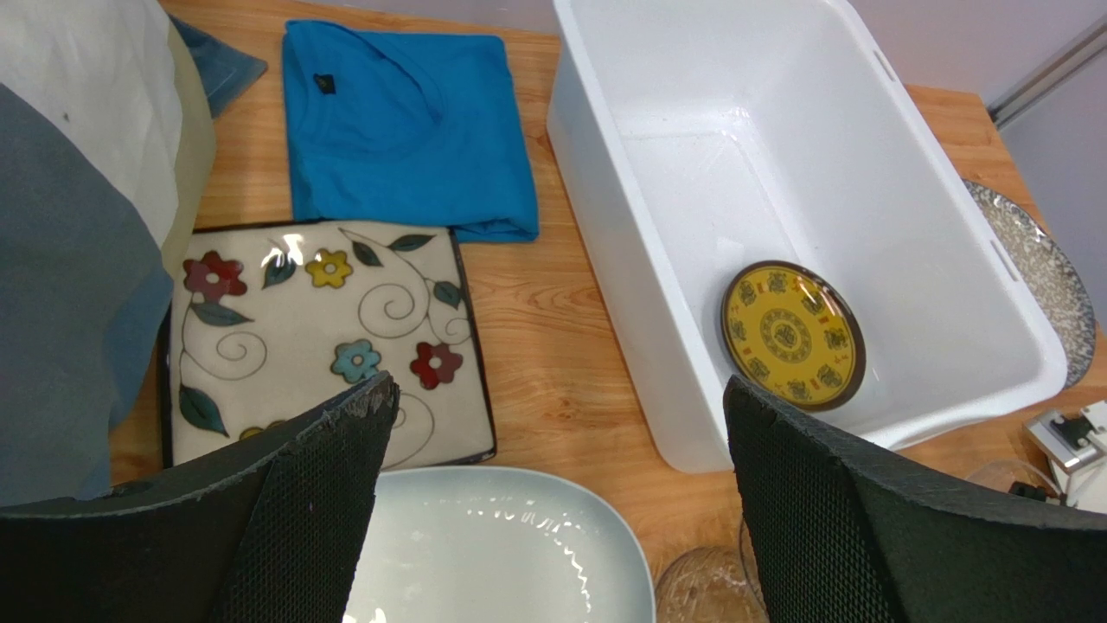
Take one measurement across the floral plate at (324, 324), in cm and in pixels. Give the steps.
Actual span: about 21.9 cm
Opposite edges: (168, 345), (480, 345)
Apparent span = 480 - 168 = 312 px
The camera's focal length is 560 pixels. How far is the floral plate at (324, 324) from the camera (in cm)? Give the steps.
Depth = focal length * actual span / apparent span = 560 * 21.9 / 312 = 39.3 cm
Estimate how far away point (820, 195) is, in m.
0.58
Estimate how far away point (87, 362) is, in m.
0.28
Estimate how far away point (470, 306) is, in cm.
46.5
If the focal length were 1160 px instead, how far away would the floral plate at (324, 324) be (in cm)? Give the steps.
Depth = focal length * actual span / apparent span = 1160 * 21.9 / 312 = 81.4 cm
